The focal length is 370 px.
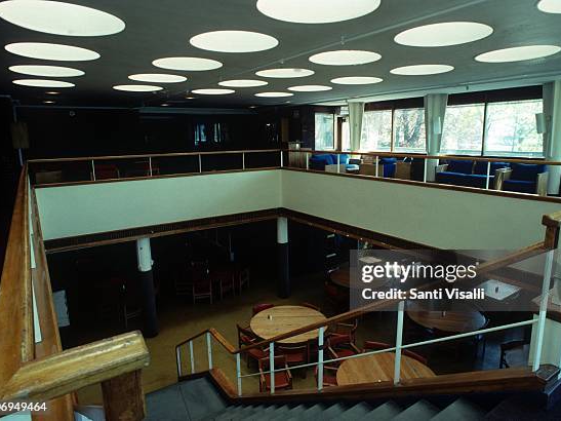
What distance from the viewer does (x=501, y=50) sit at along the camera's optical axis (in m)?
5.20

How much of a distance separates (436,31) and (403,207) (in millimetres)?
3098

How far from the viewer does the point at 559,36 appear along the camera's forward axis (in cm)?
439

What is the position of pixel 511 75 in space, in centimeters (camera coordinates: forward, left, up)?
(756, -484, 283)

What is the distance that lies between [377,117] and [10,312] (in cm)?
1477

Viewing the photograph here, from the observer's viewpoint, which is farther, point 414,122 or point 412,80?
point 414,122

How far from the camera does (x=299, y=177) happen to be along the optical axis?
29.7 ft

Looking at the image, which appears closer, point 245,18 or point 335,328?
point 245,18

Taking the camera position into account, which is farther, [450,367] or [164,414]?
[450,367]

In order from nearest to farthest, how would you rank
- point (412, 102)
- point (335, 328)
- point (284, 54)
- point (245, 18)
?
point (245, 18), point (284, 54), point (335, 328), point (412, 102)

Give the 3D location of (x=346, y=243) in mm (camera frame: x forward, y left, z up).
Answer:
(14129, -2540, -1284)

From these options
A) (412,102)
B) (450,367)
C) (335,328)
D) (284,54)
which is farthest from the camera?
(412,102)

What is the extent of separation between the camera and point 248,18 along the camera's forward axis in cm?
356

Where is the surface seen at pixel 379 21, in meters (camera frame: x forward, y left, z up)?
(3.68, -1.00, 1.91)

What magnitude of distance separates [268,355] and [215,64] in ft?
17.5

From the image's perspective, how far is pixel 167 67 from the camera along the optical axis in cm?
596

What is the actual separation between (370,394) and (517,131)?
34.3 feet

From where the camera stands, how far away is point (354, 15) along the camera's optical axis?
3.51 meters

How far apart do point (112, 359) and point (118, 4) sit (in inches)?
134

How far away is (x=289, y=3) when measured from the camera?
3.43m

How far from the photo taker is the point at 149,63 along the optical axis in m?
5.65

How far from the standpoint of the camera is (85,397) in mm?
5428

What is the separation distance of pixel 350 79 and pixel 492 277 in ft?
15.5
